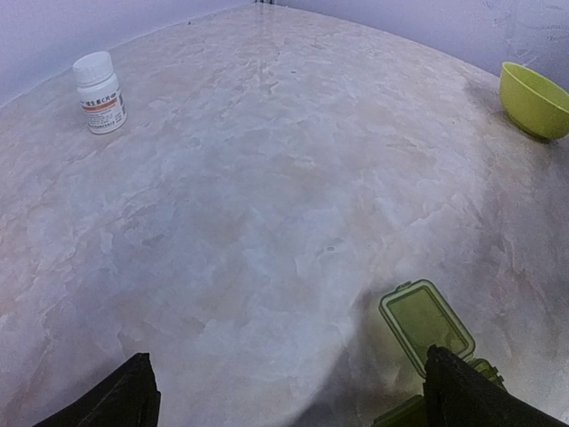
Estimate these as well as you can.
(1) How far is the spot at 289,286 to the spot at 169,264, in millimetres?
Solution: About 59 millimetres
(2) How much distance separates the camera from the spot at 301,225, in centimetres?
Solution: About 16.8 centimetres
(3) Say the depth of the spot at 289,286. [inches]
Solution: About 5.7 inches
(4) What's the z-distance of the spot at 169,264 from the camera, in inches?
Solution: About 5.8 inches
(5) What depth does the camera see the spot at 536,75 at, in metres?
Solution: About 0.279 metres
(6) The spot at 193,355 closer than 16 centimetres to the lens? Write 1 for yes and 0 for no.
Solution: 1
